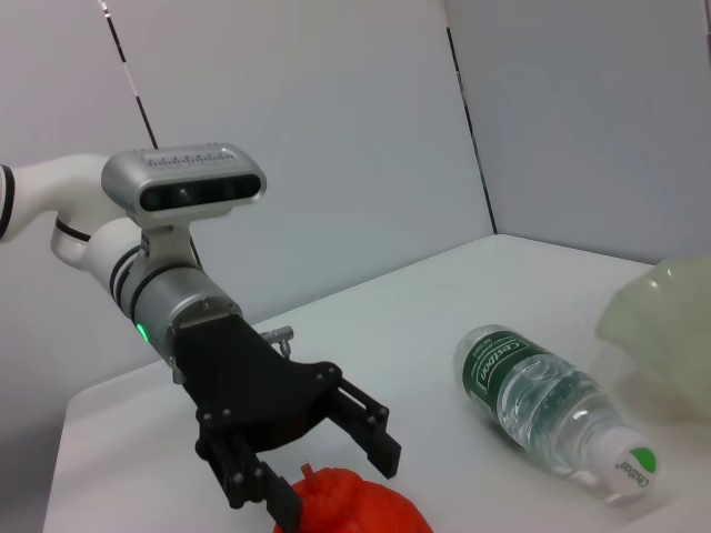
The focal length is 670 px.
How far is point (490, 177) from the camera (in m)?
0.910
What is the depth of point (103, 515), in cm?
50.9
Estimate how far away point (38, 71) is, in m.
0.733
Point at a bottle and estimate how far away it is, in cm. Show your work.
Position in the image: (551, 408)
Endpoints: (524, 448), (589, 378)
Size in pixels = √((589 - 524)² + (448 - 378)²) = 96 px
Real size ≈ 5.8 cm
Distance = focal length · real size / size in pixels = 670 · 5.8 / 96 = 40.5 cm
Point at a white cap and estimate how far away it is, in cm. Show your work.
Position in the image: (620, 455)
Endpoints: (609, 429), (636, 494)
Size in pixels = √((636 - 609)² + (494 - 429)²) = 70 px
Real size ≈ 3.6 cm
Distance = focal length · real size / size in pixels = 670 · 3.6 / 70 = 34.5 cm
